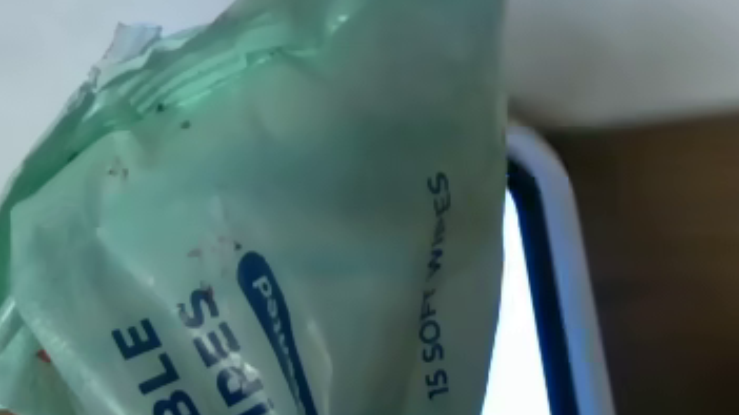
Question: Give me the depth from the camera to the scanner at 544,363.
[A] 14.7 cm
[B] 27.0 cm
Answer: A

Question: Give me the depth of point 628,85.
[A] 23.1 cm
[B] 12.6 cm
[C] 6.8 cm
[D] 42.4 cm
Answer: A

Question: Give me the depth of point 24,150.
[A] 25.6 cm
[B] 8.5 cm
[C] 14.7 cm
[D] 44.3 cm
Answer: A

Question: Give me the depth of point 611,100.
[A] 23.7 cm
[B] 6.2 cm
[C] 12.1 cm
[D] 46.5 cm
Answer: A

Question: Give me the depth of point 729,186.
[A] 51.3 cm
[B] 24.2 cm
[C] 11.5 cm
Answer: B

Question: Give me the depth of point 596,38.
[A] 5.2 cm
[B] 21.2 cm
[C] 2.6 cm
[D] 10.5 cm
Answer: B

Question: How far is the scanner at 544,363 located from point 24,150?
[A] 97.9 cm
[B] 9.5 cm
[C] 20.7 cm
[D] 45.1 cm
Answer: C

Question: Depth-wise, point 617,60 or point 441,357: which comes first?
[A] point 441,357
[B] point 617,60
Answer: A

